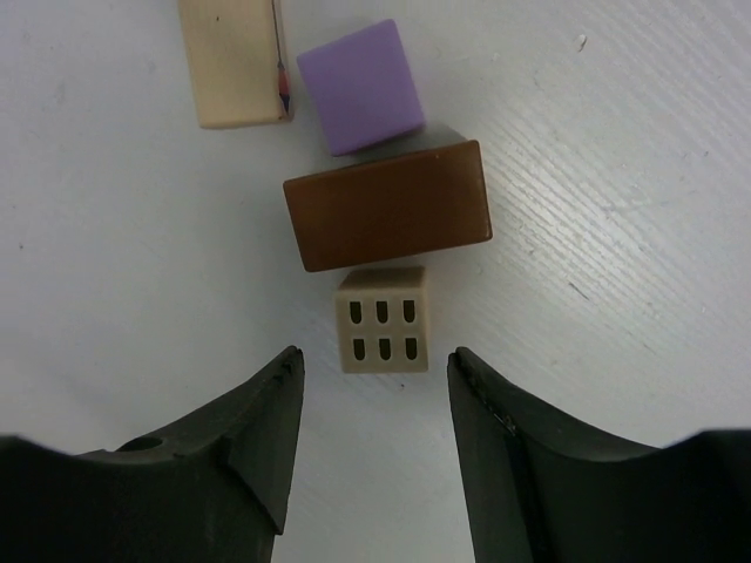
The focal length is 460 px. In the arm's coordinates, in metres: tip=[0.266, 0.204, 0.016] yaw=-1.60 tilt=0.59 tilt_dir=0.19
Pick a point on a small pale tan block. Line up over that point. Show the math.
Small pale tan block: pixel (381, 304)
Spot straight below the gripper: (377, 351)
Error right in the image ≈ 0.002 m
Error up in the image ≈ 0.017 m
Image right, in the arm's axes = (cos(yaw), sin(yaw)) = (cos(-1.60), sin(-1.60)) = (-0.029, -1.000)
Image up, in the arm's axes = (-sin(yaw), cos(yaw)) = (1.000, -0.029)
Move = error right × image right + error up × image up = 0.002 × (-0.029, -1.000) + 0.017 × (1.000, -0.029) = (0.017, -0.002) m
New position = tip + move = (0.266, 0.204) + (0.017, -0.002) = (0.283, 0.202) m
Length of the move = √(0.017² + (-0.002)²) = 0.017 m
Lined up before moving (within 0.02 m)? 0.017 < 0.02, so yes
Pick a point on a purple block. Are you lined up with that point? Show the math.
Purple block: pixel (358, 76)
Spot straight below the gripper: (377, 351)
Error right in the image ≈ -0.004 m
Error up in the image ≈ 0.084 m
Image right, in the arm's axes = (cos(yaw), sin(yaw)) = (cos(-1.60), sin(-1.60)) = (-0.029, -1.000)
Image up, in the arm's axes = (-sin(yaw), cos(yaw)) = (1.000, -0.029)
Move = error right × image right + error up × image up = -0.004 × (-0.029, -1.000) + 0.084 × (1.000, -0.029) = (0.084, 0.002) m
New position = tip + move = (0.266, 0.204) + (0.084, 0.002) = (0.350, 0.206) m
Length of the move = √(0.084² + 0.002²) = 0.084 m
Lined up (within 0.02 m)? 0.084 ≥ 0.02, so no
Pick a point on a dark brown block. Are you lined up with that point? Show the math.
Dark brown block: pixel (418, 202)
Spot straight below the gripper: (377, 351)
Error right in the image ≈ 0.013 m
Error up in the image ≈ 0.049 m
Image right, in the arm's axes = (cos(yaw), sin(yaw)) = (cos(-1.60), sin(-1.60)) = (-0.029, -1.000)
Image up, in the arm's axes = (-sin(yaw), cos(yaw)) = (1.000, -0.029)
Move = error right × image right + error up × image up = 0.013 × (-0.029, -1.000) + 0.049 × (1.000, -0.029) = (0.049, -0.014) m
New position = tip + move = (0.266, 0.204) + (0.049, -0.014) = (0.315, 0.190) m
Length of the move = √(0.049² + (-0.014)²) = 0.051 m
Lined up (within 0.02 m)? 0.051 ≥ 0.02, so no
